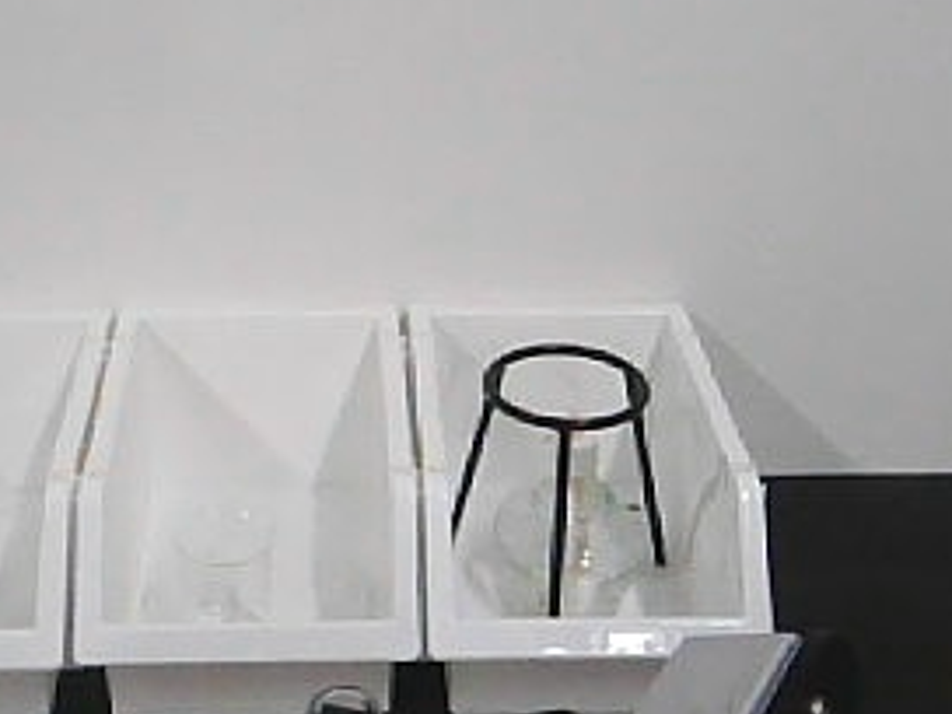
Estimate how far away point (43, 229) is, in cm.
92.7
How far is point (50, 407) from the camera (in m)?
0.952
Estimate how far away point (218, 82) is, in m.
0.898
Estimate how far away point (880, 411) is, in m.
0.988
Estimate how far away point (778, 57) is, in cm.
89.7
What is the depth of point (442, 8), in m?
0.880
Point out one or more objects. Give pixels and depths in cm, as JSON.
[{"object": "small clear glass beaker", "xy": [232, 547], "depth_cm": 91.7}, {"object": "black wire tripod stand", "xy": [568, 390], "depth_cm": 95.8}, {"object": "clear glassware under tripod", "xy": [502, 551], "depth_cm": 92.0}]
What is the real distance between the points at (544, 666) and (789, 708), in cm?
45.7
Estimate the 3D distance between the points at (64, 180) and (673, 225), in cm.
32.9
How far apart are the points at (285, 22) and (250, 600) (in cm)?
29.7
